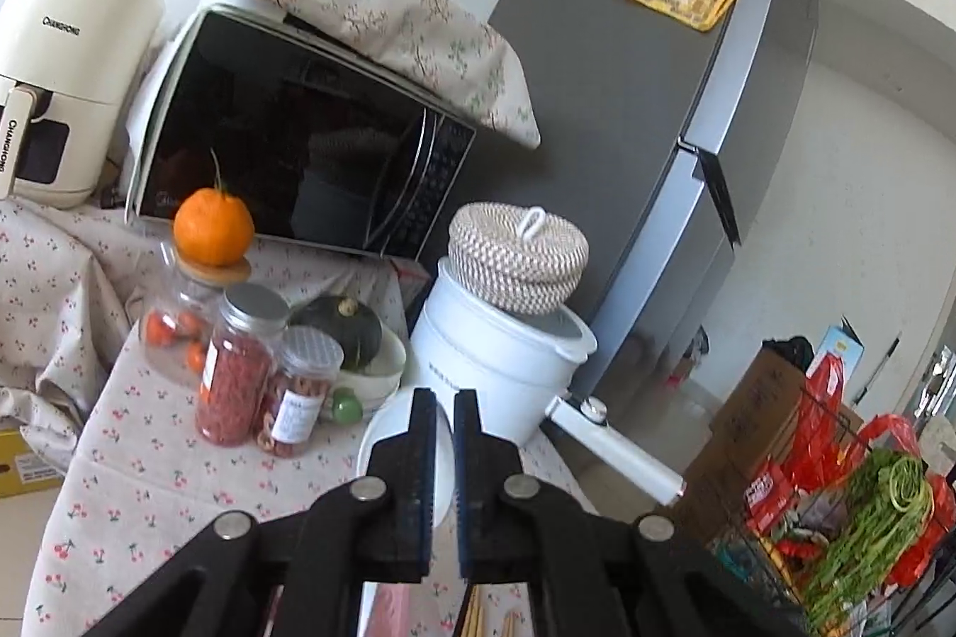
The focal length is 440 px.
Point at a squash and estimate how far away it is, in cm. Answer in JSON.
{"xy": [344, 318], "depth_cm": 46.8}
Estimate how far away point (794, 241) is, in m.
2.06
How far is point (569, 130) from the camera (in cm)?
73.7
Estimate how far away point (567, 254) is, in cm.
46.6
